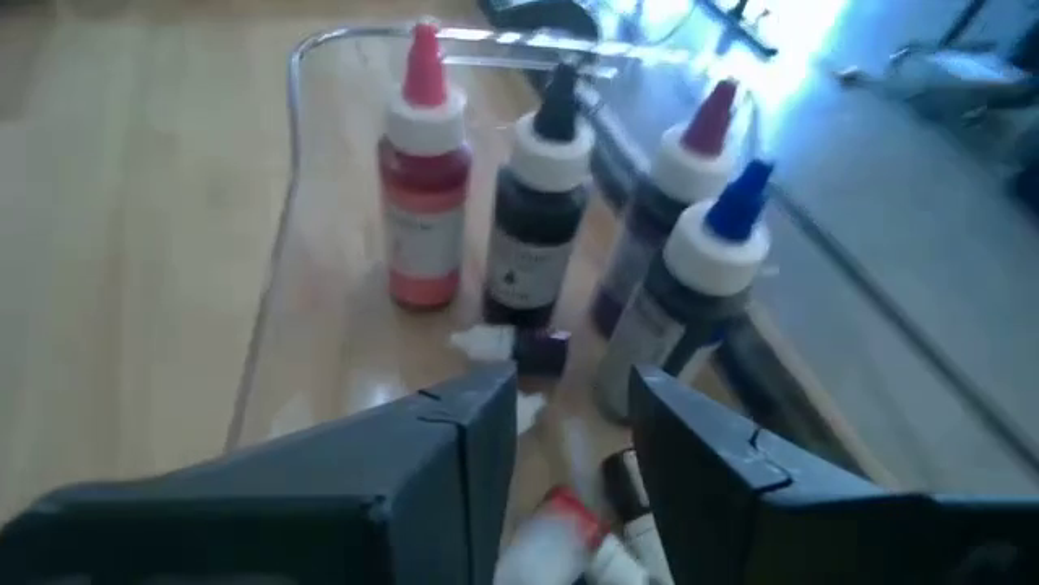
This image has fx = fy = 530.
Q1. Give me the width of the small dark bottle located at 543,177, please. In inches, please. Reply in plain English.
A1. I'd put it at 1.2 inches.

